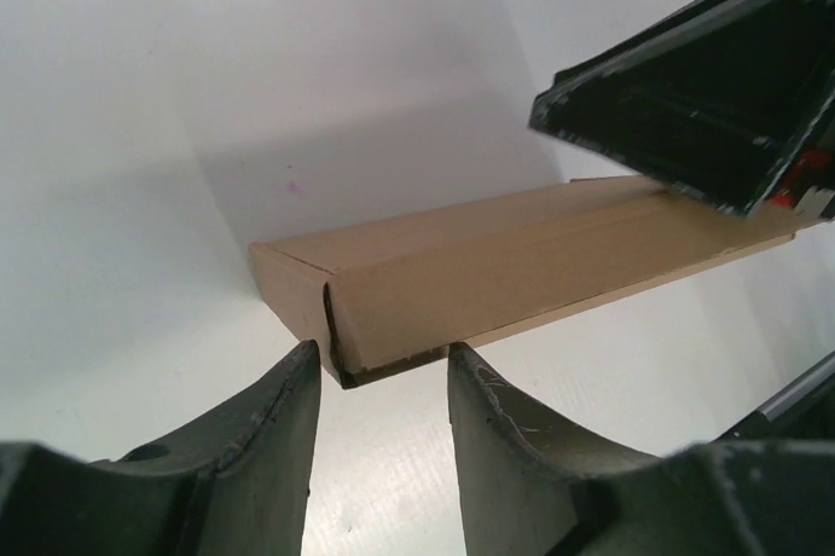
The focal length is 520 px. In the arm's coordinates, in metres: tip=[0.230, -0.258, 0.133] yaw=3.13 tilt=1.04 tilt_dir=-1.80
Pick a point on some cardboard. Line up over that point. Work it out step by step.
Cardboard: pixel (398, 287)
Going straight down, the gripper lands at: (382, 354)
Error right in the picture ≈ 0.003 m
Error up in the picture ≈ 0.019 m
Picture right, in the arm's axes = (cos(yaw), sin(yaw)) = (cos(3.13), sin(3.13)) = (-1.000, 0.012)
Picture up, in the arm's axes = (-sin(yaw), cos(yaw)) = (-0.012, -1.000)
Move = error right × picture right + error up × picture up = 0.003 × (-1.000, 0.012) + 0.019 × (-0.012, -1.000) = (-0.003, -0.019) m
New position = tip + move = (0.230, -0.258) + (-0.003, -0.019) = (0.227, -0.277) m
Distance to move = √((-0.003)² + (-0.019)²) = 0.019 m
Already lined up (within 0.02 m)? 0.019 < 0.02, so yes
